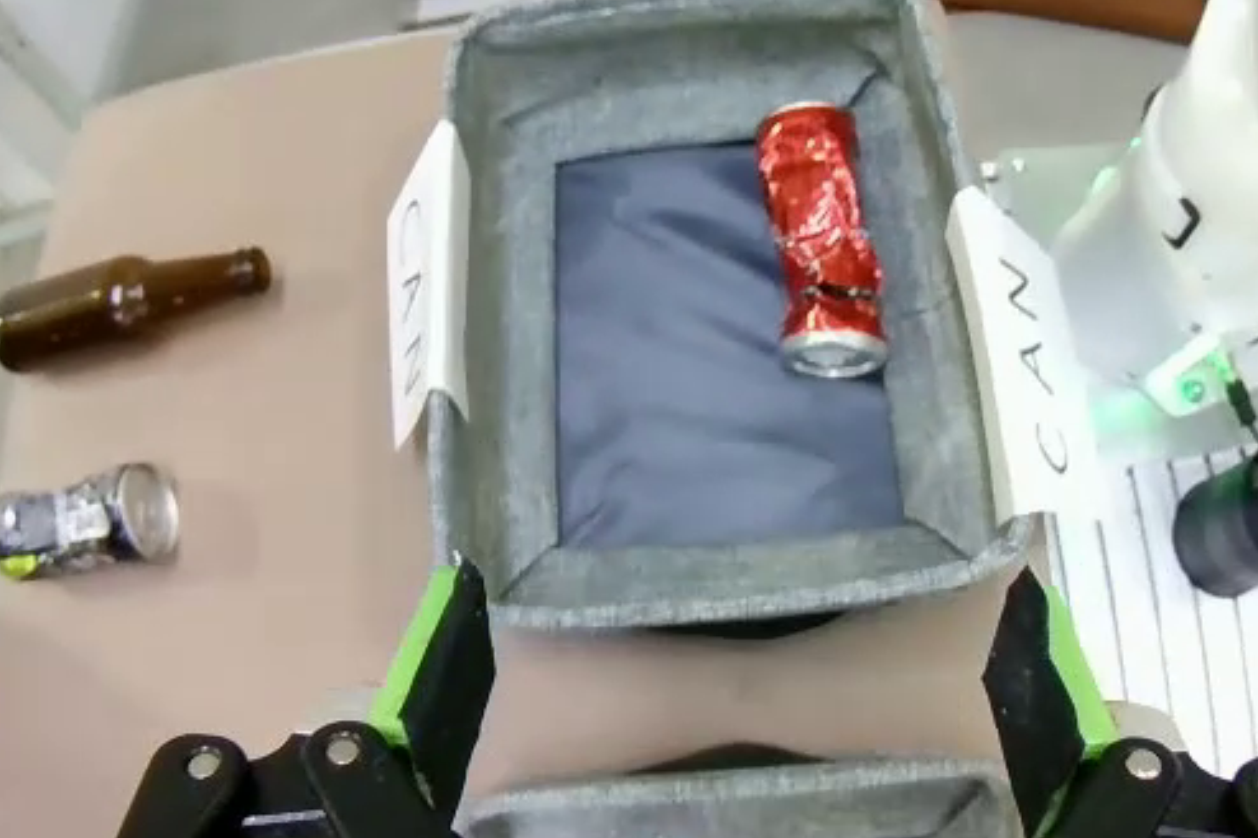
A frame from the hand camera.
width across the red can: 4.2 centimetres.
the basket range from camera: 39.9 centimetres.
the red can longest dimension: 13.2 centimetres.
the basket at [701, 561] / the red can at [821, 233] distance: 15.7 centimetres.
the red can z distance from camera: 41.6 centimetres.
